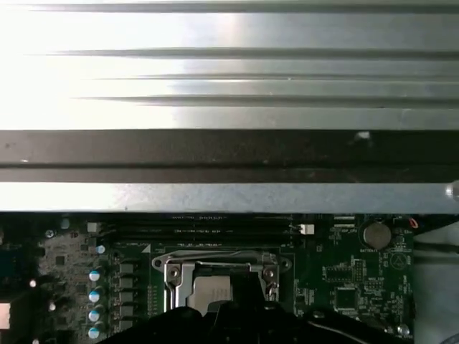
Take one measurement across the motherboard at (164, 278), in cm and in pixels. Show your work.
Real size ~ 28.1 cm
Edges: (28, 280), (411, 276)
Apparent size = sqrt((411 - 28)**2 + (280 - 276)**2) = 383 px
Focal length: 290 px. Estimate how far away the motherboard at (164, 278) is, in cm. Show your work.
Distance from the camera = focal length * real size / apparent size = 290 * 28.1 / 383 = 21.3 cm
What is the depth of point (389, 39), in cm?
23.2
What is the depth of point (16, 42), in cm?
23.9
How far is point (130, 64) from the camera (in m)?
0.237
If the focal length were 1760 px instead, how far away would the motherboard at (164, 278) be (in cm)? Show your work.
Distance from the camera = focal length * real size / apparent size = 1760 * 28.1 / 383 = 129.1 cm
